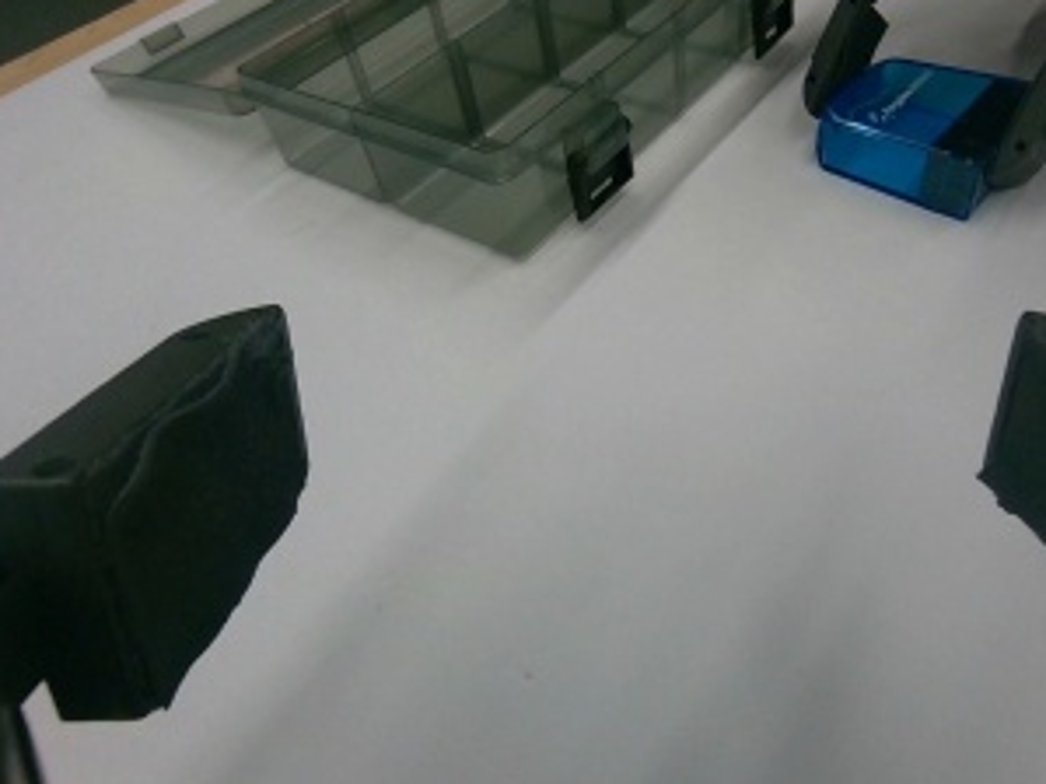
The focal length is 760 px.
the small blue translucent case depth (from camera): 24.5 centimetres
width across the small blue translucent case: 5.6 centimetres
